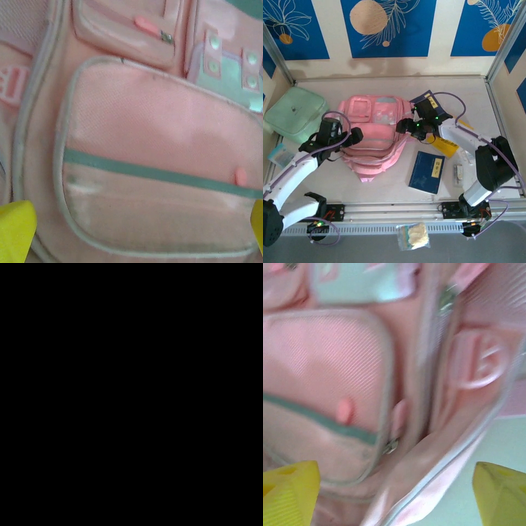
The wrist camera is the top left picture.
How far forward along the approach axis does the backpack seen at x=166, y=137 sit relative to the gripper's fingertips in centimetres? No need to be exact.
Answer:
10 centimetres
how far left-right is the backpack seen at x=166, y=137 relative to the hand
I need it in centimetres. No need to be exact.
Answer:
2 centimetres right
